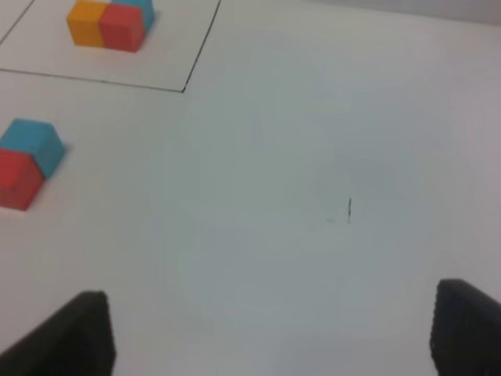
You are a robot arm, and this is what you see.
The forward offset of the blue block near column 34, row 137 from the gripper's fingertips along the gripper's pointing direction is 14 in.
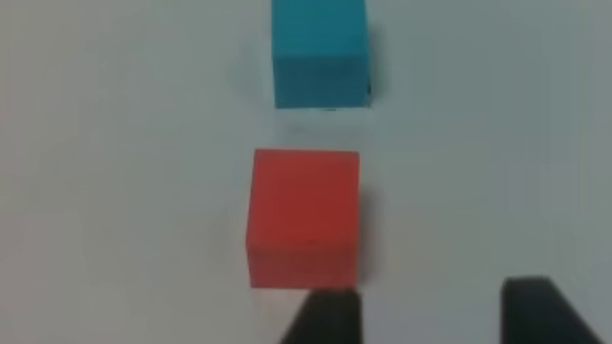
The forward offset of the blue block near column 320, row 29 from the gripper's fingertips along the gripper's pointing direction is 11 in.
